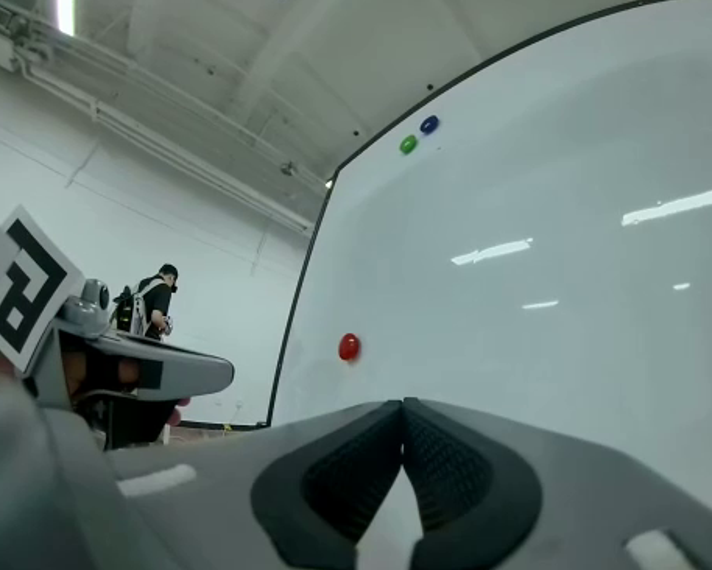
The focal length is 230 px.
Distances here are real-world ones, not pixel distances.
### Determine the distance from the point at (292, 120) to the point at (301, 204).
roughly 1.04 metres

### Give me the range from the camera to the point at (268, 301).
roughly 2.88 metres

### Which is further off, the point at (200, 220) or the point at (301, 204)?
the point at (301, 204)

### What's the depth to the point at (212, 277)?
roughly 2.56 metres

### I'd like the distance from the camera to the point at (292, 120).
roughly 2.48 metres

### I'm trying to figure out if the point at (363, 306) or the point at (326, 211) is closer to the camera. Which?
the point at (363, 306)

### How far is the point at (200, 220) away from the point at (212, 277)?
roughly 0.68 metres

